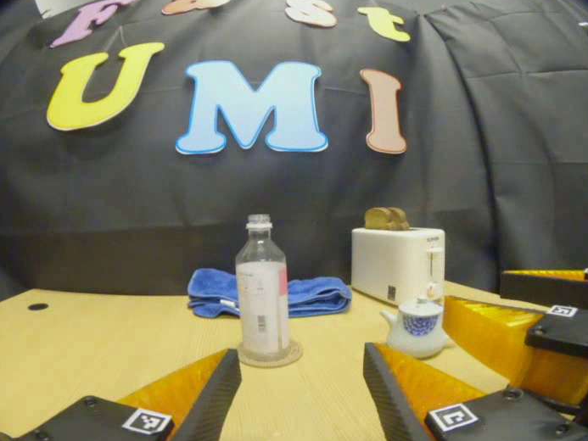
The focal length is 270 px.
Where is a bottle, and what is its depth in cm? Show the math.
Pixel: (261, 259)
Endpoints: (237, 289), (286, 285)
Span in the image = √((286 - 237)² + (289 - 285)²) = 49 px
True span ≈ 6.0 cm
Distance from the camera = focal length · true span / span in the image = 270 · 6.0 / 49 = 33.1 cm
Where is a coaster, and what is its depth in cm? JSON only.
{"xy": [292, 352], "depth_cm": 35.7}
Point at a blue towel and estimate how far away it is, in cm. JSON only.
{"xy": [318, 295], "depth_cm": 53.1}
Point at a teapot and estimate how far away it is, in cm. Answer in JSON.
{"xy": [417, 333], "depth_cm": 30.6}
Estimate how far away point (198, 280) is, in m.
0.589
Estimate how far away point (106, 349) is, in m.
0.329
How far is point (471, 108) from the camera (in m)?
0.753
